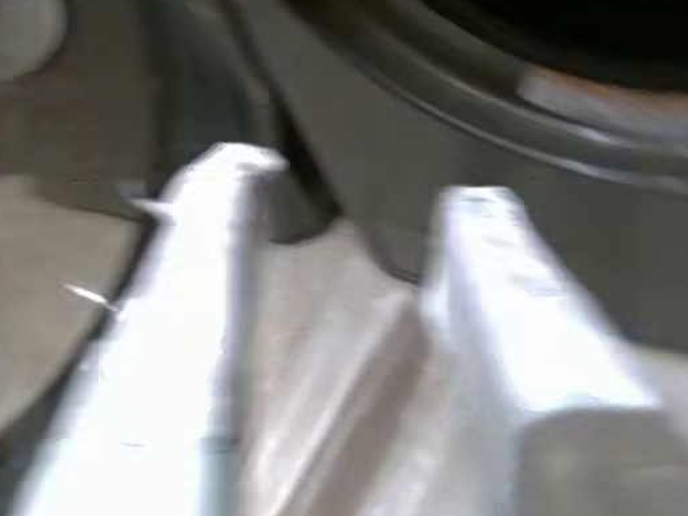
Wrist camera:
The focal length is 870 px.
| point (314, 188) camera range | 97.3 cm |
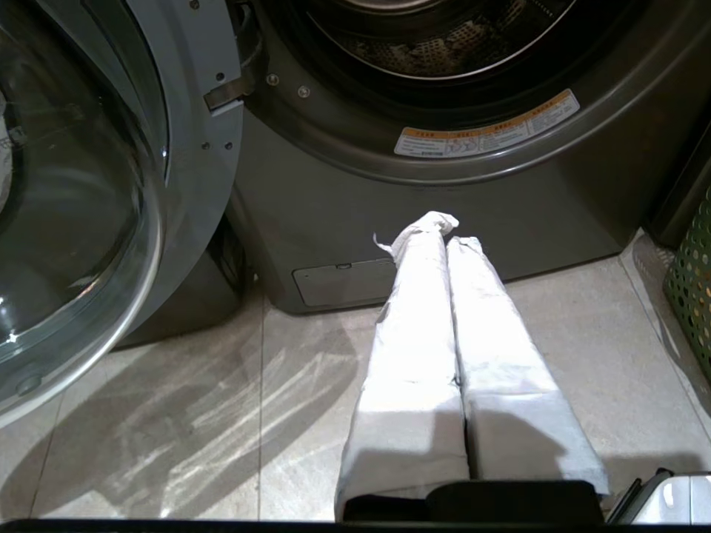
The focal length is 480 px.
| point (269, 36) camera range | 48.9 cm |
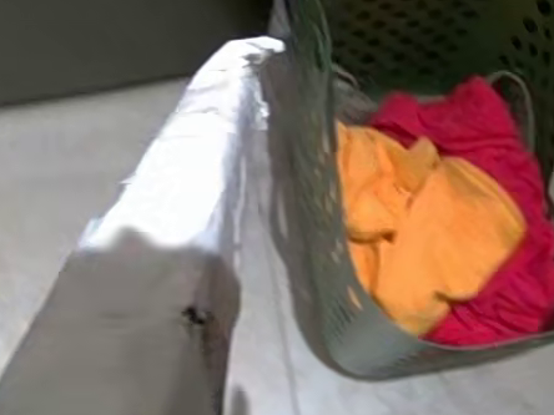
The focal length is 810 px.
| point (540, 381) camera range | 82.5 cm |
